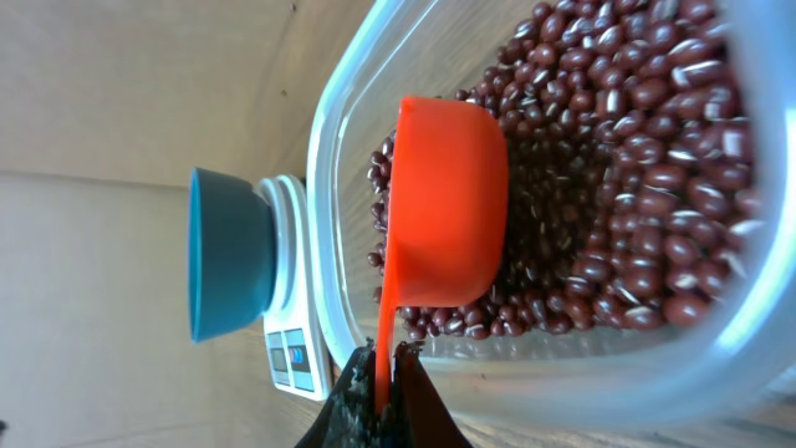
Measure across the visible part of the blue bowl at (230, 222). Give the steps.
Real size ≈ 13.8 cm
Opposite edges: (231, 177), (231, 331)
Apparent size = 331 − 177 = 154 px
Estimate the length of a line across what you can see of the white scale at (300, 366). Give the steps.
Real size ≈ 20.6 cm
Opposite edges: (272, 178), (303, 396)
Apparent size = √((303 − 272)² + (396 − 178)²) = 220 px
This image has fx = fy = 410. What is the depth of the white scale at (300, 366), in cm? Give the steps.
Depth = focal length × real size / apparent size = 410 × 20.6 / 220 = 38.4 cm
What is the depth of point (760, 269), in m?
0.072
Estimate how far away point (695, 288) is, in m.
0.081
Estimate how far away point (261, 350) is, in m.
0.579
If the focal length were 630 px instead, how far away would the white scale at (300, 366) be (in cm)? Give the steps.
Depth = focal length × real size / apparent size = 630 × 20.6 / 220 = 59.0 cm
